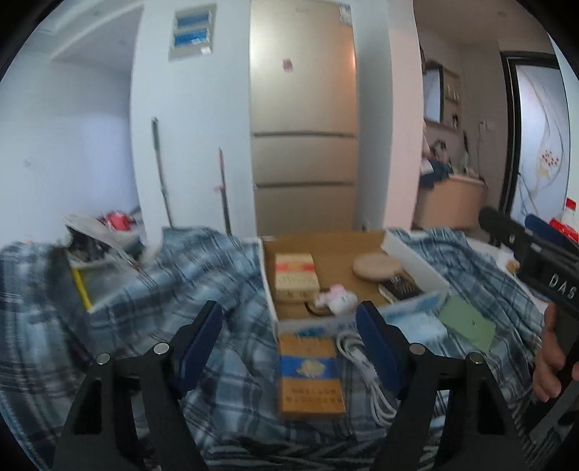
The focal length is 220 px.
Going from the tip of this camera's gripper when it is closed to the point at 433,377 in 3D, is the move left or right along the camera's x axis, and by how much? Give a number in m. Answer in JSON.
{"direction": "right", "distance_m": 0.047}

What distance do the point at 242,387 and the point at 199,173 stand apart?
5.040 ft

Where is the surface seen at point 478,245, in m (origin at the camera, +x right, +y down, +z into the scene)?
(0.511, 0.004, 0.438)

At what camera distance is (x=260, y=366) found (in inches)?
7.42

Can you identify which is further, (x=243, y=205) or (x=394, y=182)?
(x=243, y=205)

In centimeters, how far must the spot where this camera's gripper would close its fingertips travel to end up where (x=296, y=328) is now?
9.1

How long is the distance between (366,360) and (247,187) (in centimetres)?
148.7

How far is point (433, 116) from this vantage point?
56.63 inches

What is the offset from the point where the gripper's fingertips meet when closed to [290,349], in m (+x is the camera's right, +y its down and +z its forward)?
(0.001, 0.062, 0.060)

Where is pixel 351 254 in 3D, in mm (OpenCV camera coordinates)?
(112, 18, 394)

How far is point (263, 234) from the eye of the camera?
115.3 centimetres

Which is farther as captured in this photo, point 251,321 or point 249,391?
point 251,321

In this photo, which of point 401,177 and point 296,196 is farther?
point 401,177

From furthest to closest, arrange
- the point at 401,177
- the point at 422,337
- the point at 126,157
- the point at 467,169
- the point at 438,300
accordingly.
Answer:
1. the point at 126,157
2. the point at 467,169
3. the point at 401,177
4. the point at 438,300
5. the point at 422,337

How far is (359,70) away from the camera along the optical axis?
1.210m

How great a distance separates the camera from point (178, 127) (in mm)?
1254

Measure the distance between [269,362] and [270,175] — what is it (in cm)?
94.3

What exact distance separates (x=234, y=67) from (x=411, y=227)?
5.606ft

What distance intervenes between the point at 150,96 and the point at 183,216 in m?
0.975

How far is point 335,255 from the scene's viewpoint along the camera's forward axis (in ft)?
1.278

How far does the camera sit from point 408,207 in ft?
4.189

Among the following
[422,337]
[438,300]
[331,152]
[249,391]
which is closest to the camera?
[249,391]

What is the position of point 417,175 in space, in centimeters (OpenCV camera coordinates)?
(80.1, -43.2, 118.4)

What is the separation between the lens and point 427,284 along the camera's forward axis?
287 mm

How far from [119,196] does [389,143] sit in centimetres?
337.2

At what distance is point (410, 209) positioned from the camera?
1.287 m

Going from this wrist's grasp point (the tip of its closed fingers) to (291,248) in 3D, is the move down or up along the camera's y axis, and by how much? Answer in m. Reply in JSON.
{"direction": "up", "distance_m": 0.028}
